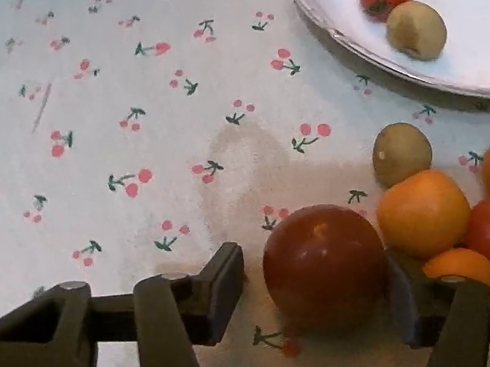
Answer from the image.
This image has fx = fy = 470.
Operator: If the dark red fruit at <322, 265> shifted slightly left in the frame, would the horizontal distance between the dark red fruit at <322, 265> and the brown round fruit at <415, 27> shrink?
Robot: no
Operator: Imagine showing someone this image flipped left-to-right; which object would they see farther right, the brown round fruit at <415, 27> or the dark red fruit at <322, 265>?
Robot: the dark red fruit
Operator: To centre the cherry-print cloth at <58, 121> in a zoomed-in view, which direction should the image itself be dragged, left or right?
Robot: right
